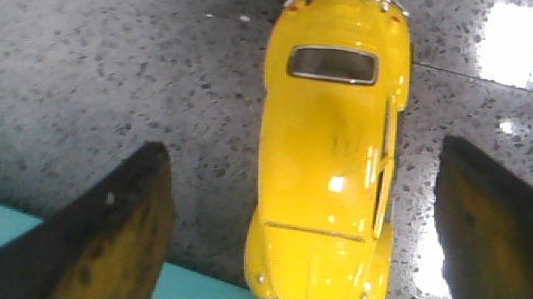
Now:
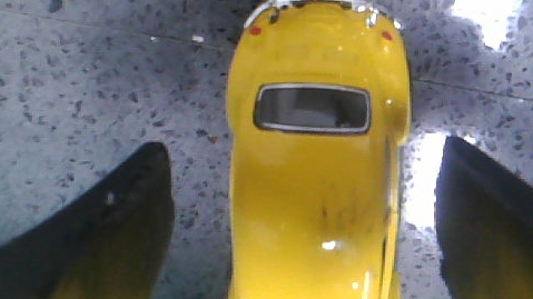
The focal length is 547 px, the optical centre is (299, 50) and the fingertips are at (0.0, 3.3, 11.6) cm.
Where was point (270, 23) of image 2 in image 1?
[305, 4]
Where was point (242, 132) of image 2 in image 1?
[275, 83]
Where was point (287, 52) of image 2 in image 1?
[317, 24]
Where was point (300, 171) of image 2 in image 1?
[320, 109]
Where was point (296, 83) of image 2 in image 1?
[322, 45]
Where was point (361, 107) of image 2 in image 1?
[370, 66]
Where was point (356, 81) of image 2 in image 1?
[368, 48]
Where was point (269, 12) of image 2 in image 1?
out of view
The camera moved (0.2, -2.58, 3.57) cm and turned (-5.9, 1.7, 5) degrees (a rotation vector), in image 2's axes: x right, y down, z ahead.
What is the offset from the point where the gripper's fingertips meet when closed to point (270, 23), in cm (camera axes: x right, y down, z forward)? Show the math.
In image 1: (305, 4)
Lens distortion: small
Corrected for the turn = (305, 4) rotated by (5.9, -1.7, -5) degrees = (282, -53)
Disparity in y = -53 - 23 = -76 px
Pixels from centre = -53 - 50 = -103 px
Depth = (focal length * move down - pixels from centre * move ahead) / disparity = (547 * (-2.58) - (-103) * 3.57) / (-76) = (-1411.26 - (-367.71)) / (-76) = -1043.55 / (-76) = 13.7 cm
Right of the camera = (x - centre x) * depth / focal length = (270 - 299) * 13.7 / 547 = -0.7 cm
Down from the camera = (y - centre y) * depth / focal length = (23 - 50) * 13.7 / 547 = -0.7 cm
Offset = (right, down, depth) - fingertips = (-0.7, -0.7, 13.7) - (0.0, 3.3, 11.6) = (-0.7, -4.0, 2.1) cm
Would the fingertips close on that exact spot? no
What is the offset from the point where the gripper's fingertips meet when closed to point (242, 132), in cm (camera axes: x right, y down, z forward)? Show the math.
In image 1: (275, 83)
Lens distortion: small
Corrected for the turn = (275, 83) rotated by (5.9, -1.7, -5) degrees = (259, 29)
Disparity in y = 29 - 132 = -103 px
Pixels from centre = 29 - 50 = -21 px
Depth = (focal length * move down - pixels from centre * move ahead) / disparity = (547 * (-2.58) - (-21) * 3.57) / (-103) = (-1411.26 - (-74.97)) / (-103) = -1336.29 / (-103) = 13.0 cm
Right of the camera = (x - centre x) * depth / focal length = (242 - 299) * 13.0 / 547 = -1.4 cm
Down from the camera = (y - centre y) * depth / focal length = (132 - 50) * 13.0 / 547 = 1.9 cm
Offset = (right, down, depth) - fingertips = (-1.4, 1.9, 13.0) - (0.0, 3.3, 11.6) = (-1.4, -1.4, 1.4) cm
Would the fingertips close on that exact spot? no
